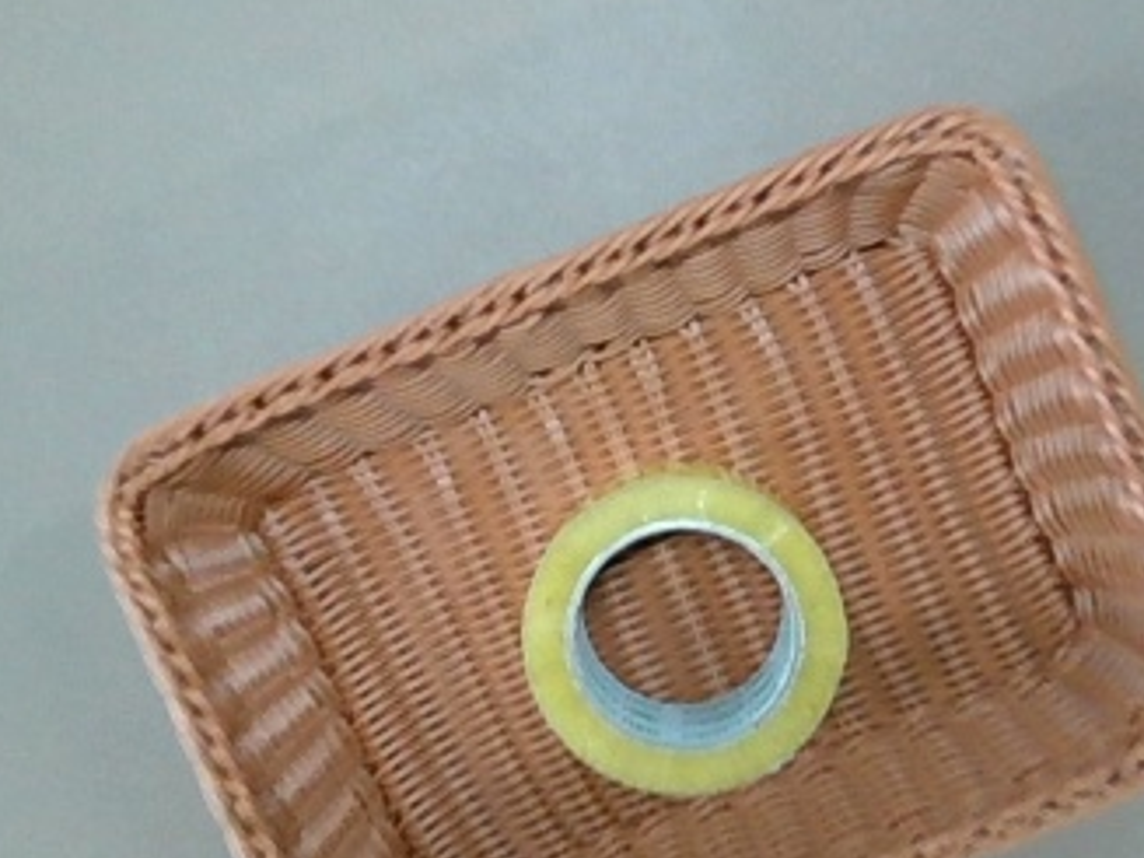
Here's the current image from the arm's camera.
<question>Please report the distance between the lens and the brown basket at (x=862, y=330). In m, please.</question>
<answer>Depth: 0.511 metres.</answer>
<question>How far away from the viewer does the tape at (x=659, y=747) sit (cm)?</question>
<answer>Maybe 46.8 centimetres.</answer>
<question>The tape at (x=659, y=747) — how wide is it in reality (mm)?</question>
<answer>It's about 108 millimetres across.</answer>
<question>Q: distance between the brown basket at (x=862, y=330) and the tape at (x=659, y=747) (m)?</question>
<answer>Close to 0.170 metres.</answer>
